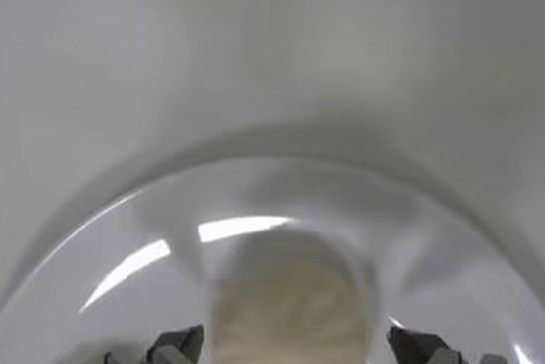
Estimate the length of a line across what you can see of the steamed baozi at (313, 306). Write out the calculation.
True size ≈ 8.0 cm
Opposite edges: (218, 306), (370, 306)
Apparent size = 370 − 218 = 152 px
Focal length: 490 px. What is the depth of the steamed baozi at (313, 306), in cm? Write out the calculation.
Distance from the camera = focal length × true size ÷ apparent size = 490 × 8.0 ÷ 152 = 25.8 cm
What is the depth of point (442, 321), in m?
0.256
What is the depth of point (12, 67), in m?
0.268
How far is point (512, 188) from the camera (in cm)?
26.6
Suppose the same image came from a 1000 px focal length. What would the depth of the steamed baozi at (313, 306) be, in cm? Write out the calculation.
Distance from the camera = focal length × true size ÷ apparent size = 1000 × 8.0 ÷ 152 = 52.6 cm
